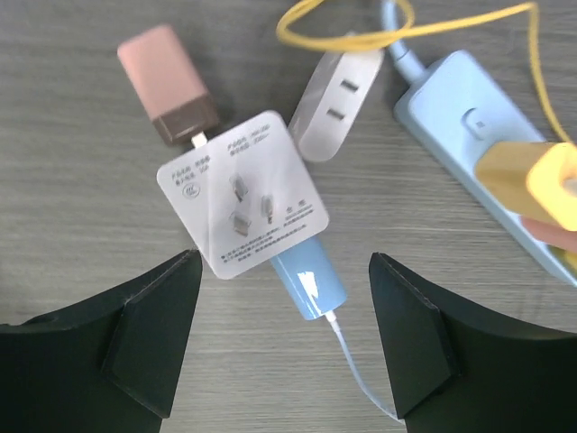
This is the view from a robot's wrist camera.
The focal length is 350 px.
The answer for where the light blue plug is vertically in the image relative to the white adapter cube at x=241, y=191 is down.
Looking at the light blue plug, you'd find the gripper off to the left in this shot.
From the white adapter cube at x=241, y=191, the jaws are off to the right as seen in the photo.
